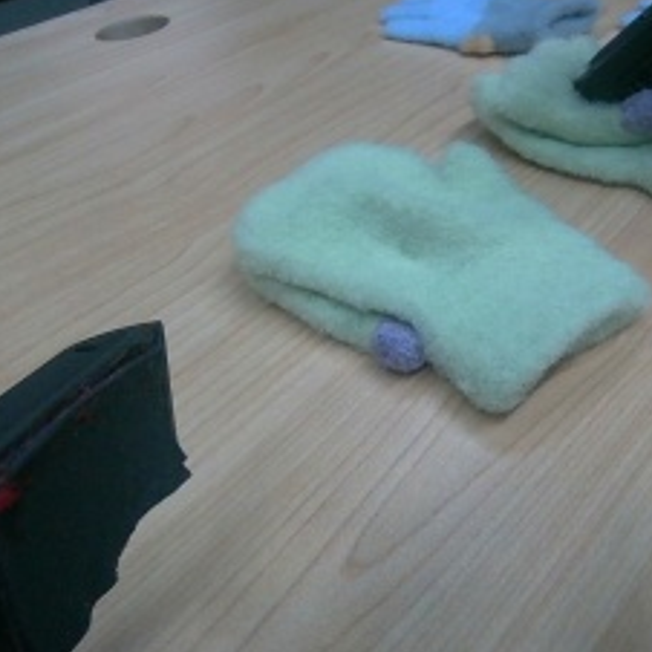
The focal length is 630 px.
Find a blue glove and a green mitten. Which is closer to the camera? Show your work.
Blue glove: at (468, 18), depth ≈ 34.4 cm
Green mitten: at (388, 238), depth ≈ 18.4 cm
Depths: 18.4 < 34.4
Closer to the camera: green mitten
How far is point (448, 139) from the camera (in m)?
0.266
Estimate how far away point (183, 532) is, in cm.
14.1
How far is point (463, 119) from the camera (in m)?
0.278
